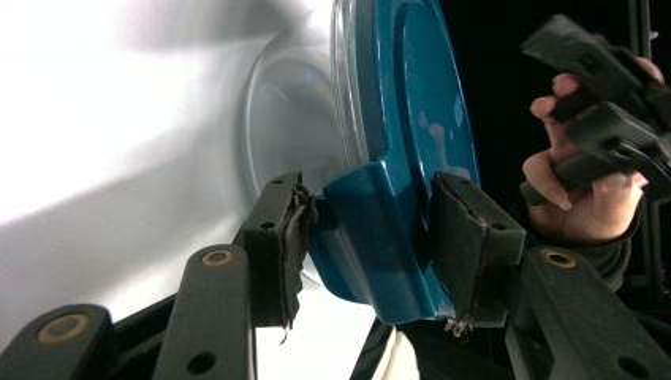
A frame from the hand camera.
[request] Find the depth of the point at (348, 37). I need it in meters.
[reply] 0.080
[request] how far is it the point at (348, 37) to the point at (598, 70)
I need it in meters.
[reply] 0.219
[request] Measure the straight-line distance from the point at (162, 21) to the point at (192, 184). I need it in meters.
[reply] 0.055
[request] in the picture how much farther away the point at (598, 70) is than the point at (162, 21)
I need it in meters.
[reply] 0.105
